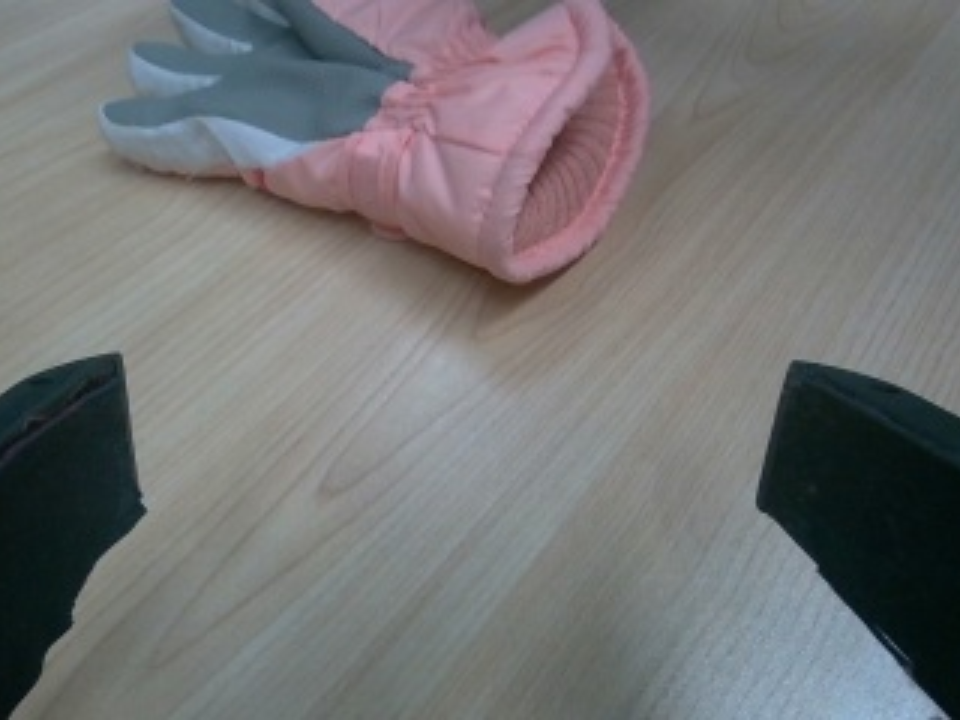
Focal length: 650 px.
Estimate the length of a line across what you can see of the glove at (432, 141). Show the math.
True span ~ 19.3 cm
Endpoints: (106, 141), (640, 141)
Span in the image = 640 - 106 = 534 px
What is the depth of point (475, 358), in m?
0.176
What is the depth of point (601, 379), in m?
0.166
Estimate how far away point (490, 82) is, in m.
0.179
